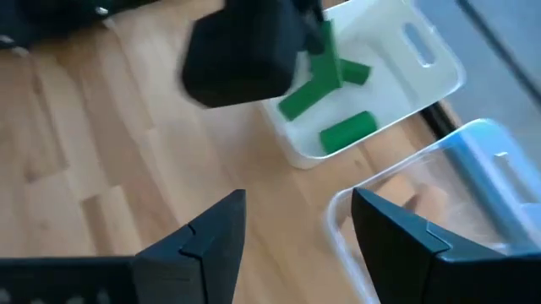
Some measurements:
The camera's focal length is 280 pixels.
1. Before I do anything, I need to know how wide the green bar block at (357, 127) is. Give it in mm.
28 mm.
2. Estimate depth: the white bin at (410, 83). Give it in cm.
34.3 cm.
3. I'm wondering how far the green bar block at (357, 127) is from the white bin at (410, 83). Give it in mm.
103 mm.
